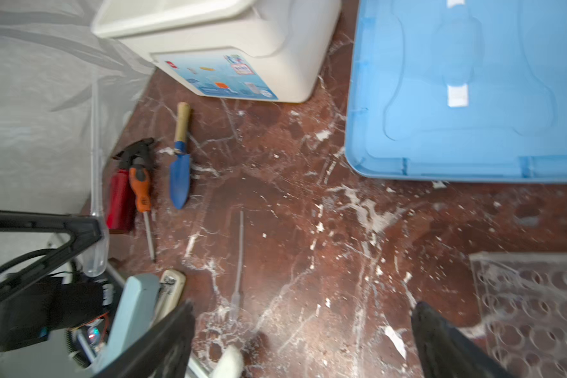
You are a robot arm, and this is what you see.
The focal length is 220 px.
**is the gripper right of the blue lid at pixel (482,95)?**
No.

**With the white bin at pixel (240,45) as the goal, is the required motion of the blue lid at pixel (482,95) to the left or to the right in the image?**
left

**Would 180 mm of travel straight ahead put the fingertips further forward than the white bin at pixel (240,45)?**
No.

